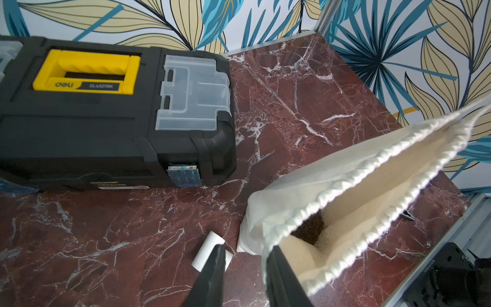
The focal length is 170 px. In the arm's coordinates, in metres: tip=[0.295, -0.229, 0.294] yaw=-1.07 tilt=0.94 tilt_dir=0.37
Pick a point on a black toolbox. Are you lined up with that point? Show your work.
Black toolbox: at (106, 119)
Where the gripper would land if it went straight down: (220, 244)
Error right in the picture ≈ -0.163 m
Error up in the picture ≈ 0.136 m
Picture right, in the arm's axes = (cos(yaw), sin(yaw)) = (cos(-1.07), sin(-1.07)) = (0.480, -0.877)
Picture up, in the arm's axes = (-sin(yaw), cos(yaw)) = (0.877, 0.480)
Move = error right · picture right + error up · picture up = -0.163 · (0.480, -0.877) + 0.136 · (0.877, 0.480) = (0.041, 0.208) m
New position = tip + move = (0.295, -0.229) + (0.041, 0.208) = (0.336, -0.021) m
Distance to move = √(0.041² + 0.208²) = 0.212 m
Lined up (within 0.02 m)? 0.212 ≥ 0.02, so no
